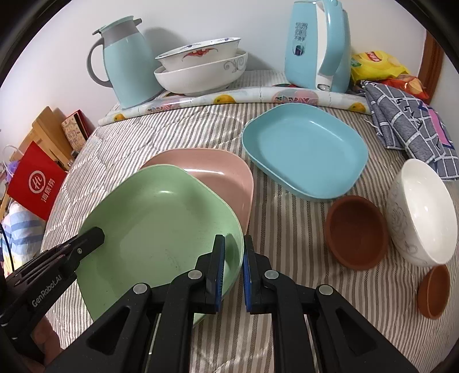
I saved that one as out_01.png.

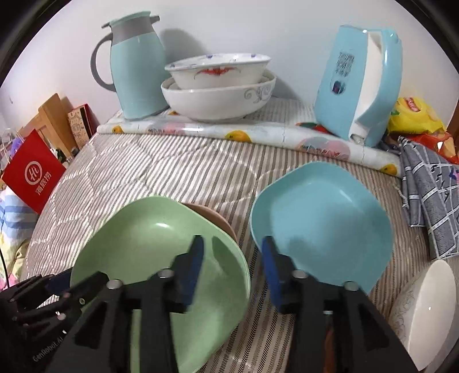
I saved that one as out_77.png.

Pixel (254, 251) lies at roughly 6.4 inches from the camera.
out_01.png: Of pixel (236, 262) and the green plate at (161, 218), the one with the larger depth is the green plate at (161, 218).
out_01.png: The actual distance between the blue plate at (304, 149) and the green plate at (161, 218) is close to 7.2 inches.
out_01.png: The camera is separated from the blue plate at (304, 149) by 8.1 inches.
